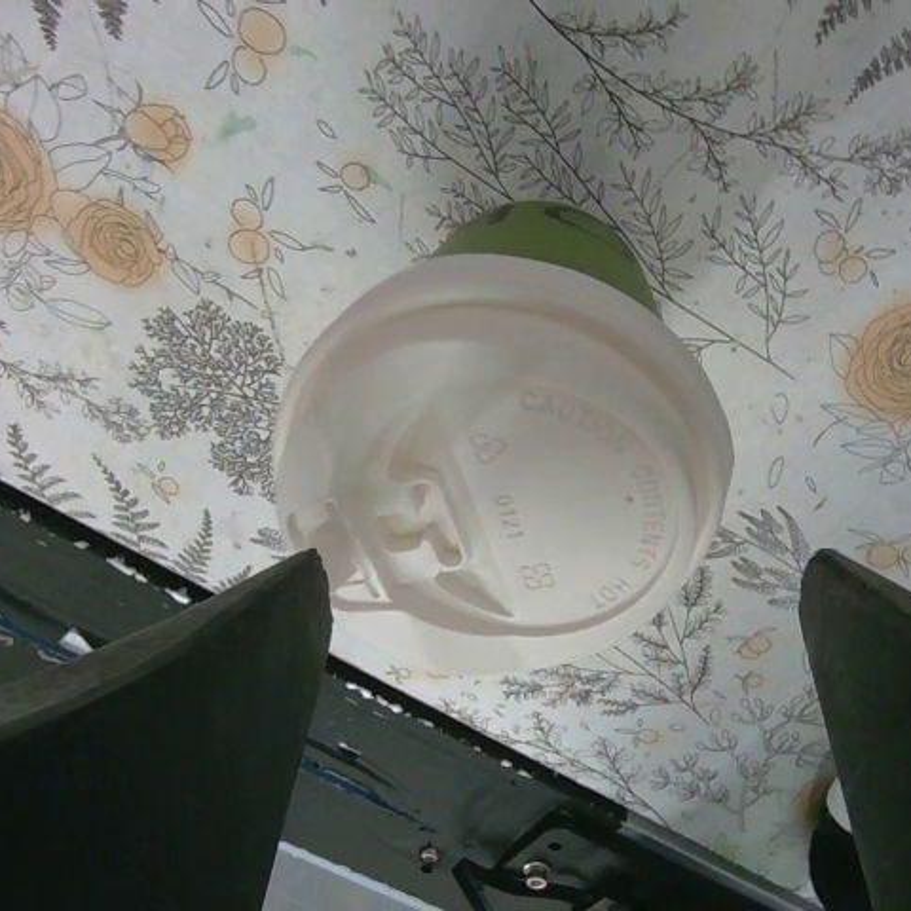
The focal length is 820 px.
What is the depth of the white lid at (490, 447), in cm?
15.6
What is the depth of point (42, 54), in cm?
22.7
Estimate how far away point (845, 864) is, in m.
0.357
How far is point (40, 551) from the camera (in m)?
0.320
